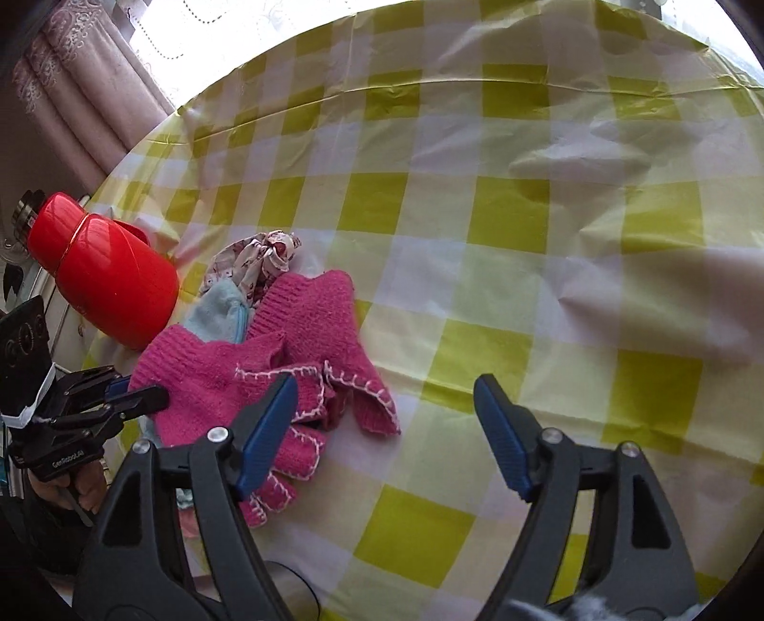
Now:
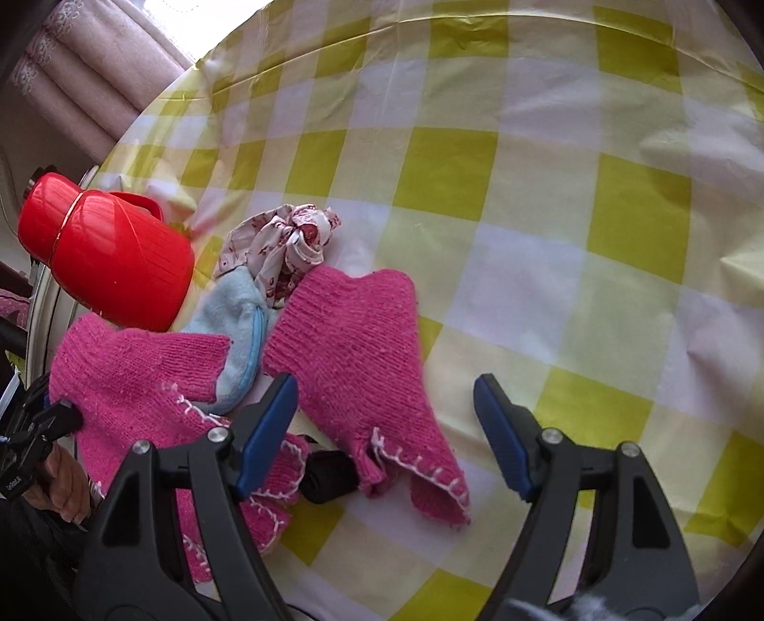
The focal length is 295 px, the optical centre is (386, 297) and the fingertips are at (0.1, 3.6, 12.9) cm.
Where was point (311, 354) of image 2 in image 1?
[281, 328]
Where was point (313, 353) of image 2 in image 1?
[283, 327]
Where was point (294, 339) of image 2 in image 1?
[269, 321]
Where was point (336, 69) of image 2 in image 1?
[298, 128]
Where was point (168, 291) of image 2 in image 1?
[159, 305]
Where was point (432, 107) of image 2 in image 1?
[364, 158]
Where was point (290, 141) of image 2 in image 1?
[261, 185]
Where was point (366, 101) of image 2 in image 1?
[319, 155]
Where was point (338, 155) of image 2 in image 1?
[299, 196]
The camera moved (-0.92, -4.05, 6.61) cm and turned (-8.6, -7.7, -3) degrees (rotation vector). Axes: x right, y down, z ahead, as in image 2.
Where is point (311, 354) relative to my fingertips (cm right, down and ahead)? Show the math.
Same point in image 1: (281, 328)
Lens distortion: small
Without the rotation = (281, 328) rotated by (8.6, 7.7, 3) degrees = (324, 279)
Disparity in y = 279 - 354 = -75 px
Pixels from centre = 279 - 297 = -18 px
Depth = (focal length × move down - pixels from centre × move ahead) / disparity = (295 × (-4.05) - (-18) × 6.61) / (-75) = (-1194.75 - (-118.98)) / (-75) = -1075.77 / (-75) = 14.3 cm
Right of the camera ≈ -3.8 cm
Down from the camera ≈ 2.9 cm
Offset = (right, down, depth) - fingertips = (-3.8, 2.9, 14.3) - (0.1, 3.6, 12.9) = (-3.9, -0.7, 1.4) cm
Between the fingers? no
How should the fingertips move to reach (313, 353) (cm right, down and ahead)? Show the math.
Same point in image 1: (283, 327)
Lens distortion: small
Without the rotation = (283, 327) rotated by (8.6, 7.7, 3) degrees = (326, 278)
Disparity in y = 278 - 353 = -75 px
Pixels from centre = 278 - 297 = -19 px
Depth = (focal length × move down - pixels from centre × move ahead) / disparity = (295 × (-4.05) - (-19) × 6.61) / (-75) = (-1194.75 - (-125.59)) / (-75) = -1069.16 / (-75) = 14.3 cm
Right of the camera ≈ -3.7 cm
Down from the camera ≈ 2.8 cm
Offset = (right, down, depth) - fingertips = (-3.7, 2.8, 14.3) - (0.1, 3.6, 12.9) = (-3.8, -0.8, 1.4) cm
Between the fingers? maybe
